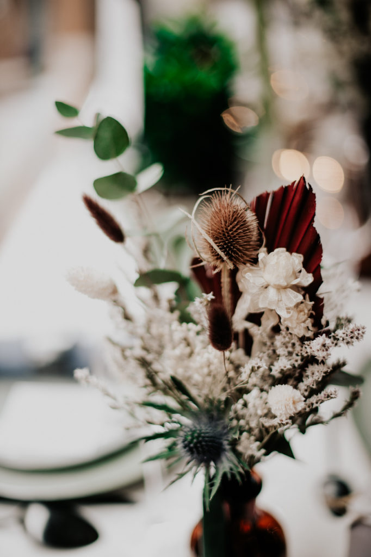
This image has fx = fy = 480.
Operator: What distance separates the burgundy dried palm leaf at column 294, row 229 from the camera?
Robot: Roughly 32.8 centimetres.
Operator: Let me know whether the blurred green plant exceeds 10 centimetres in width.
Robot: yes
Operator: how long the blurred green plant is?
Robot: Probably 35.6 centimetres.
